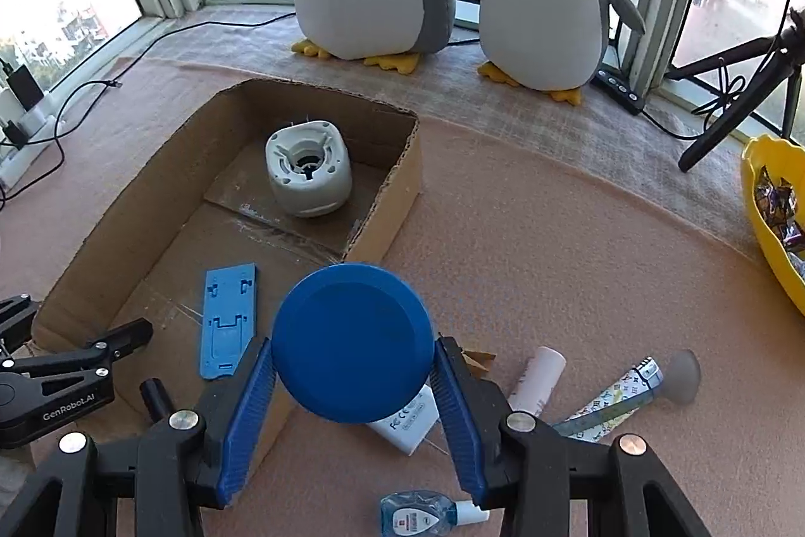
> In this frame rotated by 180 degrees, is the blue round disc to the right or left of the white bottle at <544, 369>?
right
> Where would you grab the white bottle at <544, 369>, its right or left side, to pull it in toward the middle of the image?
left
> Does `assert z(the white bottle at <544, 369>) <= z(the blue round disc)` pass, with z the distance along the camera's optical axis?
no
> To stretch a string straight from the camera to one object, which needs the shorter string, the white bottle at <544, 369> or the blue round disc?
the blue round disc
